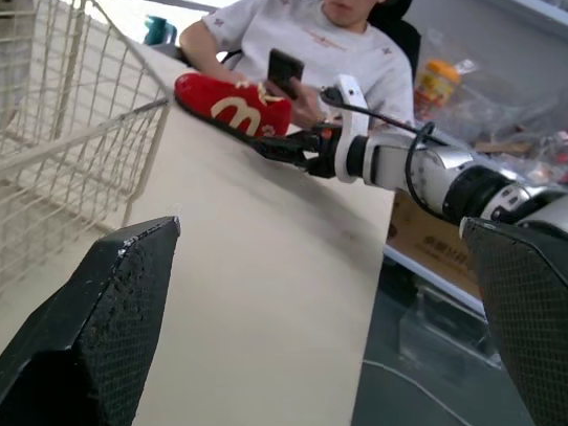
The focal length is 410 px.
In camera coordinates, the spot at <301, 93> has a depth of 857 mm.
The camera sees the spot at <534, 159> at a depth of 1391 mm.
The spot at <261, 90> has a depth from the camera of 529 mm.
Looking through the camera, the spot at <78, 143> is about 184 mm away.
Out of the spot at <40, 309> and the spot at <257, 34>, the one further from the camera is the spot at <257, 34>.
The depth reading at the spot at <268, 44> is 1055 mm.
